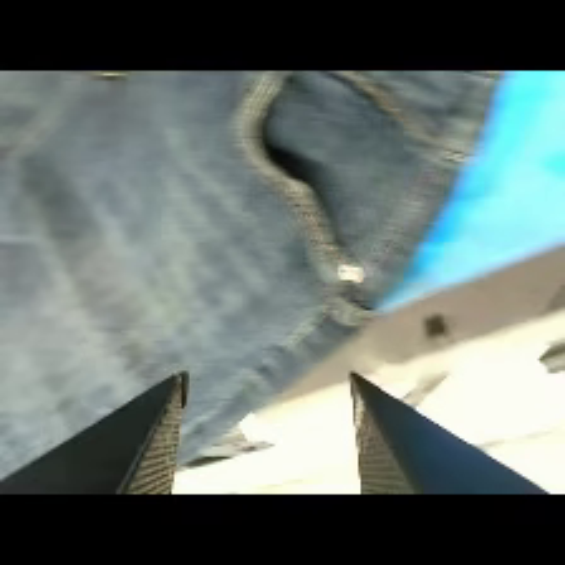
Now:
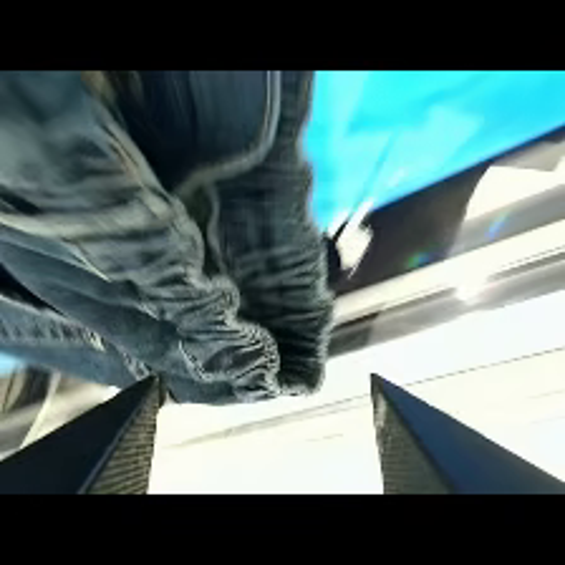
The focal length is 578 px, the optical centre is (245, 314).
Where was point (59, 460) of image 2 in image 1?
on the gripper
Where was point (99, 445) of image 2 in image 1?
on the gripper
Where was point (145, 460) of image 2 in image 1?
on the gripper
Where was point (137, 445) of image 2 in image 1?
on the gripper
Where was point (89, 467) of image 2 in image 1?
on the gripper
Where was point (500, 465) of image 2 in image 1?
on the gripper
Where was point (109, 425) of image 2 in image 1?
on the gripper
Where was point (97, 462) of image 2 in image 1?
on the gripper
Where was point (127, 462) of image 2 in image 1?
on the gripper
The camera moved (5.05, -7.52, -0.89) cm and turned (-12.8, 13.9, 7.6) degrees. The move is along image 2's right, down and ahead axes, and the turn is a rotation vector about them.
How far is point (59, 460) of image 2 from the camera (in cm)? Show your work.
Match in image 1: it moves with the camera, so can't triangulate
Depth by eye ≈ 11.1 cm
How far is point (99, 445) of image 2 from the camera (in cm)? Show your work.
Match in image 1: it moves with the camera, so can't triangulate
Depth by eye ≈ 11.9 cm
